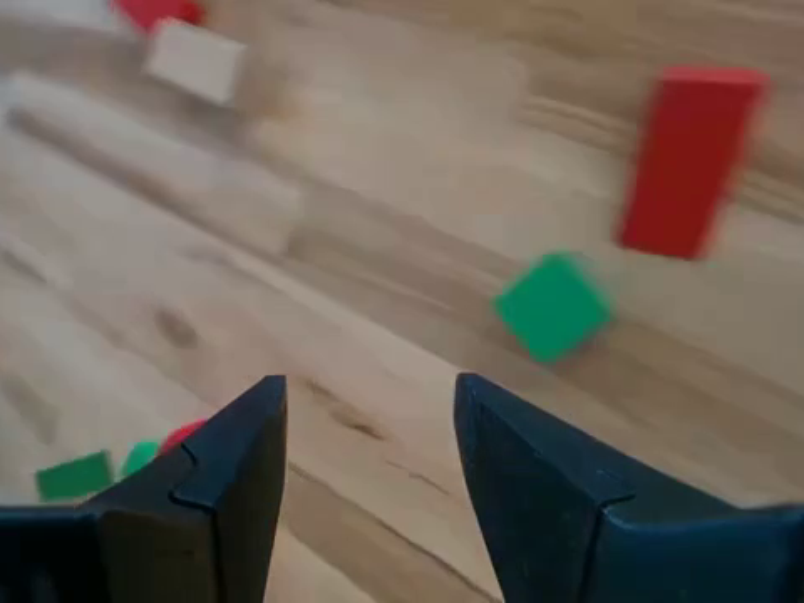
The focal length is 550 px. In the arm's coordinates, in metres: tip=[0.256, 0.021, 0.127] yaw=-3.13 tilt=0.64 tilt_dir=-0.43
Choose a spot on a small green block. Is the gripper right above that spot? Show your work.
Small green block: at (553, 305)
Where the gripper would land: (522, 327)
Gap right in the image: about 0.010 m
Gap up in the image: about 0.009 m
Image right, in the arm's axes = (cos(yaw), sin(yaw)) = (cos(-3.13), sin(-3.13)) = (-1.000, -0.012)
Image up, in the arm's axes = (-sin(yaw), cos(yaw)) = (0.012, -1.000)
Move = gap right * image right + gap up * image up = 0.010 * (-1.000, -0.012) + 0.009 * (0.012, -1.000) = (-0.010, -0.009) m
Goal = tip + move = (0.256, 0.021) + (-0.010, -0.009) = (0.246, 0.012) m
Distance to move = sqrt((-0.010)^2 + (-0.009)^2) = 0.013 m
Lined up (within 0.02 m)? 0.013 < 0.02, so yes
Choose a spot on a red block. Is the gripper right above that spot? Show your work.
Red block: at (687, 159)
Where the gripper would land: (522, 327)
Gap right in the image: about 0.048 m
Gap up in the image: about 0.059 m
Image right, in the arm's axes = (cos(yaw), sin(yaw)) = (cos(-3.13), sin(-3.13)) = (-1.000, -0.012)
Image up, in the arm's axes = (-sin(yaw), cos(yaw)) = (0.012, -1.000)
Move = gap right * image right + gap up * image up = 0.048 * (-1.000, -0.012) + 0.059 * (0.012, -1.000) = (-0.047, -0.060) m
Goal = tip + move = (0.256, 0.021) + (-0.047, -0.060) = (0.209, -0.039) m
Distance to move = sqrt((-0.047)^2 + (-0.060)^2) = 0.076 m
Lined up (within 0.02 m)? 0.076 >= 0.02, so no
